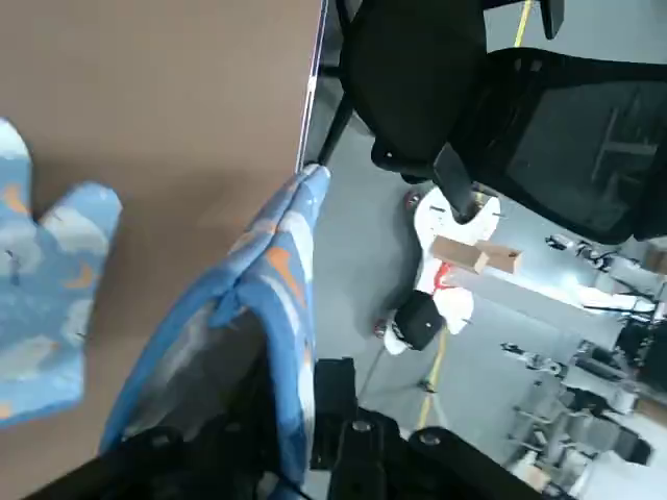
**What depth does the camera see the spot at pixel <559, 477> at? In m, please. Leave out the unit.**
4.89

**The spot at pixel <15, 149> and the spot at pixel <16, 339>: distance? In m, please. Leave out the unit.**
0.15

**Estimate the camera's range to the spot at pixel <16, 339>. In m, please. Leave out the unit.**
0.32

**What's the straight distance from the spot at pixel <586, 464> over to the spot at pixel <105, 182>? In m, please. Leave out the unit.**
6.26

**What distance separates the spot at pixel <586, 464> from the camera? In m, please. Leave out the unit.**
4.95

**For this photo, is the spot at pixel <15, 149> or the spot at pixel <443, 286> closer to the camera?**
spot at pixel <15, 149>

